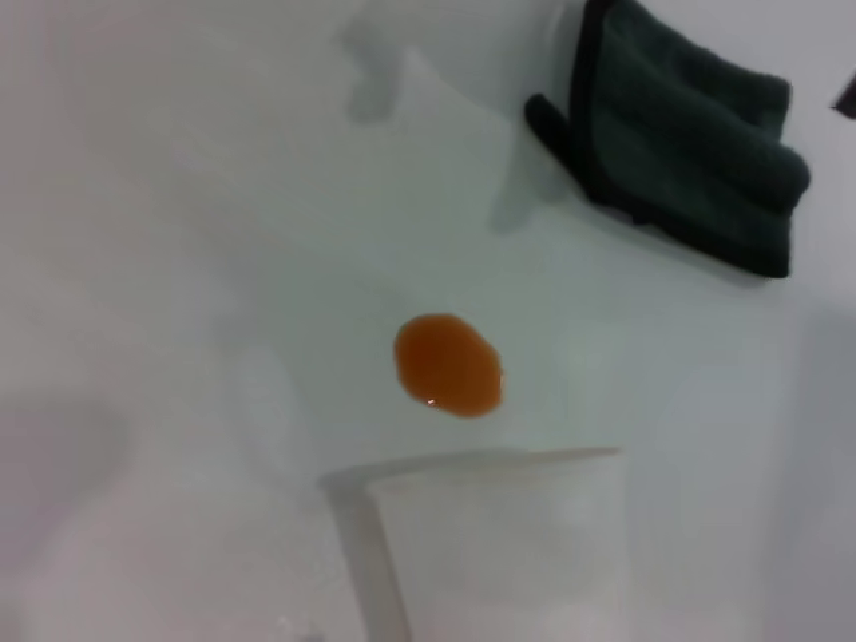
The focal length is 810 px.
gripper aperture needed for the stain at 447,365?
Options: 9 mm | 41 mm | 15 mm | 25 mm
41 mm
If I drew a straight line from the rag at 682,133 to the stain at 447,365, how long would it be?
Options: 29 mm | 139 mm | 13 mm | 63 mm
139 mm
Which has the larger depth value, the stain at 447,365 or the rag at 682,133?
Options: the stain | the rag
the rag
